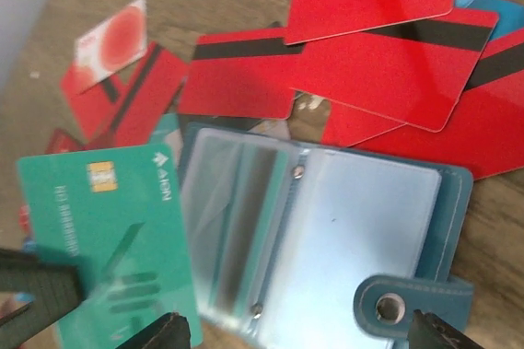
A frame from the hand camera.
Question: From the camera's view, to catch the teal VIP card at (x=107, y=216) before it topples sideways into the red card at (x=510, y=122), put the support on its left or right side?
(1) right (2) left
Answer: 1

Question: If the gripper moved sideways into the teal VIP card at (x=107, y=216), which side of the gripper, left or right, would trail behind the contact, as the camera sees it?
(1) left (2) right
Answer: 2

